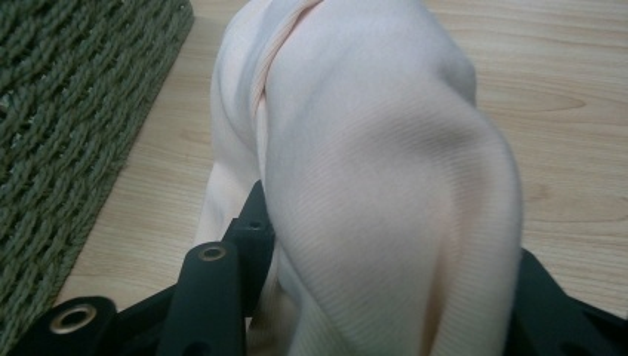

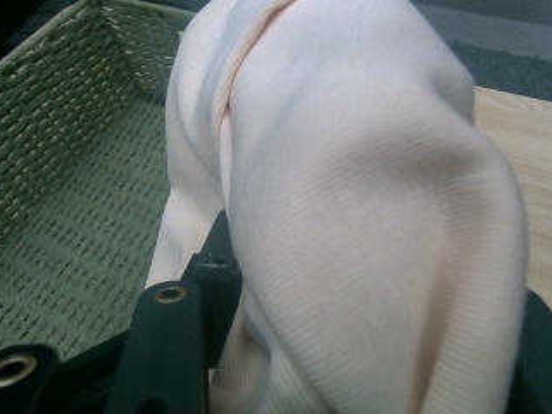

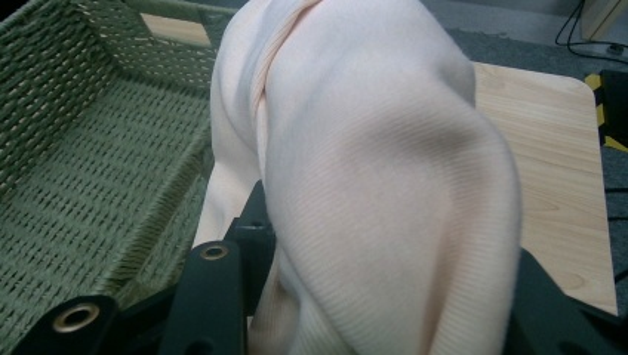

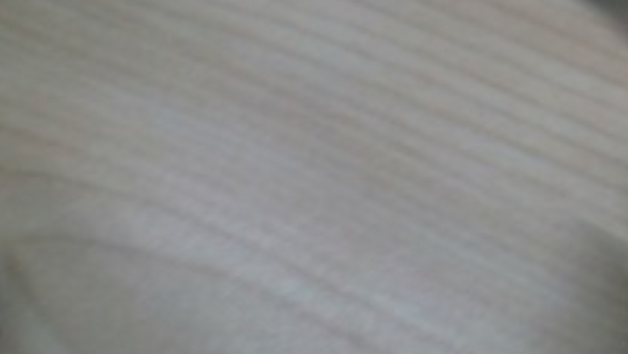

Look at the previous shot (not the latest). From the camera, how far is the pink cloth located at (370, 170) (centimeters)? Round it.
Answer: Depth: 6 centimetres.
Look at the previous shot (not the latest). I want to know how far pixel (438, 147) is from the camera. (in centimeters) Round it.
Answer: Looks like 6 centimetres.
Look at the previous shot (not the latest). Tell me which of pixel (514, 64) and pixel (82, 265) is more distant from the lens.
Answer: I'd go with pixel (514, 64).
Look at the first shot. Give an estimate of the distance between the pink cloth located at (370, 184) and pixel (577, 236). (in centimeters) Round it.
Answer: Looks like 16 centimetres.
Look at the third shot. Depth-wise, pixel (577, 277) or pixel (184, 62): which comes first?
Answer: Pixel (577, 277), it seems.
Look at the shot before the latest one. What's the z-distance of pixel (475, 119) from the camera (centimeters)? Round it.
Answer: Looks like 6 centimetres.
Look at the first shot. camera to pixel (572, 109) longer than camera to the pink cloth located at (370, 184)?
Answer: Yes.
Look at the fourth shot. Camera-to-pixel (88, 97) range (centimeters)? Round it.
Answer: Close to 11 centimetres.
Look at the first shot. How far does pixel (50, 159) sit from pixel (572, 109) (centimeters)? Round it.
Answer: My estimate is 29 centimetres.
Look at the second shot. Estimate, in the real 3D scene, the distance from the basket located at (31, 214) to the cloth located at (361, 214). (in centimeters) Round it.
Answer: ~39 centimetres
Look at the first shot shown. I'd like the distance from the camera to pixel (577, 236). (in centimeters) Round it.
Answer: Pixel (577, 236) sits about 16 centimetres away.
